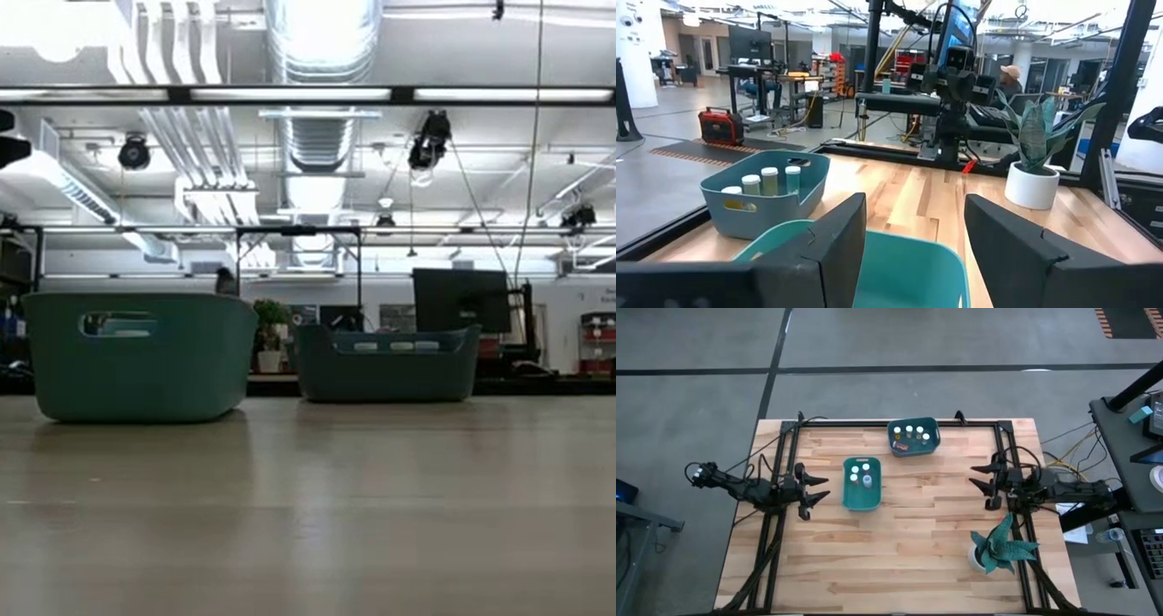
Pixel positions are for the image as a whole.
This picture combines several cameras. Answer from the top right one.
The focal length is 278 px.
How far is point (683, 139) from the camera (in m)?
2.940
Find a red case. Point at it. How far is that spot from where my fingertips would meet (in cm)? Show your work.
Where the fingertips would meet: at (917, 205), depth ≈ 11.0 cm
Red case: at (721, 126), depth ≈ 289.2 cm
Ahead = object depth - fingertip depth = 289.2 - 11.0 = 278.2 cm
Right of the fingertips ≈ -180.3 cm
Down from the fingertips ≈ -32.9 cm
Distance = √(ahead² + right² + down²) = √(278.2² + (-180.3)² + (-32.9)²) = 333.1 cm
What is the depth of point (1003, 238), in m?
0.077
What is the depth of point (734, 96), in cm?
336.0
